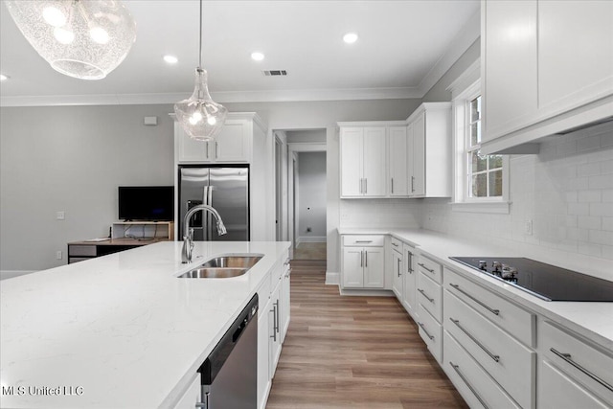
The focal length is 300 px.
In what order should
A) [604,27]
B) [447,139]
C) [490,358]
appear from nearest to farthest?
[604,27] → [490,358] → [447,139]

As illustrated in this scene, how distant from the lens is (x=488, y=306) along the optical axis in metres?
1.47

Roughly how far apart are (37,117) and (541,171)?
655 centimetres

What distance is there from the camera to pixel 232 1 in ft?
8.21

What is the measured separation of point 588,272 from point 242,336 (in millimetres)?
1751

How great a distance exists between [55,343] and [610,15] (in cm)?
209

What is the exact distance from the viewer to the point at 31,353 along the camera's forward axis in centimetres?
75

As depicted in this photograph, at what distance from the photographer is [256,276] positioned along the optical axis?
1.57m

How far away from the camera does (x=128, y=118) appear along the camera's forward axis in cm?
477

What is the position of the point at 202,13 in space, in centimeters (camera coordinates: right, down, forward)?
(-92, -168, 267)

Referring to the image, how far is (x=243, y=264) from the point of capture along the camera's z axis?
2.24m

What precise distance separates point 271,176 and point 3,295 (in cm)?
364

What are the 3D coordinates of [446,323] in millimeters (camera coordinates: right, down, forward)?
(931, 788, 2014)

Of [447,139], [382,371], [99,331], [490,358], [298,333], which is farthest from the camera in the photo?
[447,139]

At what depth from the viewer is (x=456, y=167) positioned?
334 centimetres

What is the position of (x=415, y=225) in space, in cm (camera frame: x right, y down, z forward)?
(161, 31, 449)

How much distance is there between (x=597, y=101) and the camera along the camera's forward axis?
1.16 m

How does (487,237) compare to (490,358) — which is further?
(487,237)

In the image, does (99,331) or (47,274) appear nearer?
(99,331)

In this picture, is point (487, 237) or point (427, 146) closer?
point (487, 237)

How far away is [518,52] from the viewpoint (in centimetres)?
162

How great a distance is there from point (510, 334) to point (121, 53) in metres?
2.12

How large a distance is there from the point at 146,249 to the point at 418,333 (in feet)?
8.31
